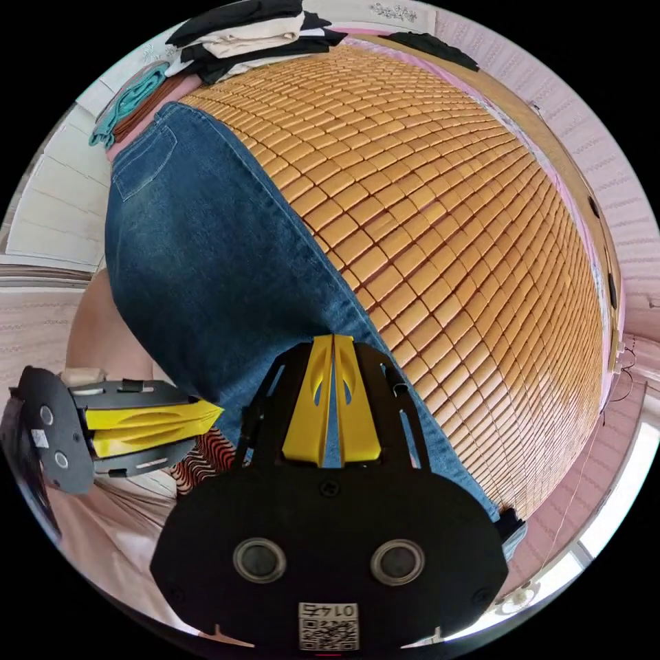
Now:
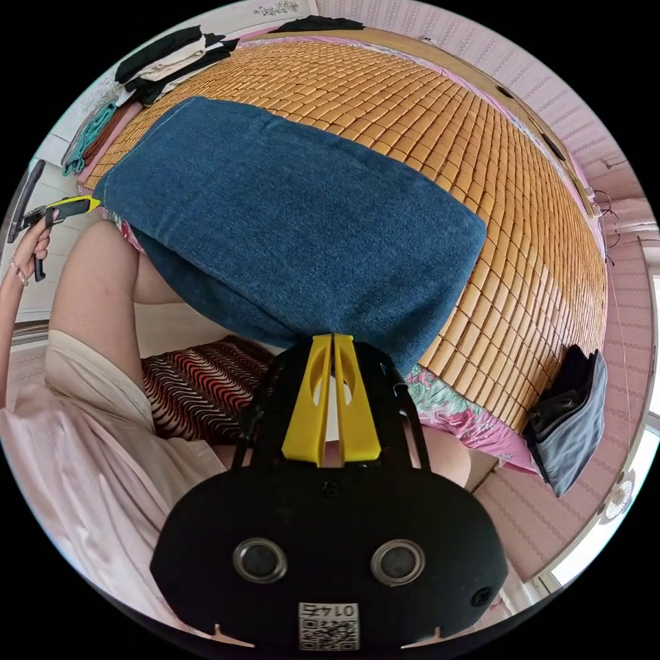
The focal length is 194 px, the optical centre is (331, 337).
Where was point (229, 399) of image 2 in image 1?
hidden
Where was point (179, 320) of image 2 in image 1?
hidden
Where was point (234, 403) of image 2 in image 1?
hidden
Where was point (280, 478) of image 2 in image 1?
on the gripper
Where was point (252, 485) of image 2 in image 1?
on the gripper
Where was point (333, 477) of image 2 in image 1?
on the gripper
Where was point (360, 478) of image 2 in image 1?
on the gripper
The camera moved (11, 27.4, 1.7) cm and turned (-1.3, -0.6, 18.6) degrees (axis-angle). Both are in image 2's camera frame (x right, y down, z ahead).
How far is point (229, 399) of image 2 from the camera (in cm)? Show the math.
In image 1: hidden, so can't triangulate
Estimated depth ~ 38.4 cm
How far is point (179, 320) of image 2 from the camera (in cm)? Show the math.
In image 1: hidden, so can't triangulate
Estimated depth ~ 77.5 cm
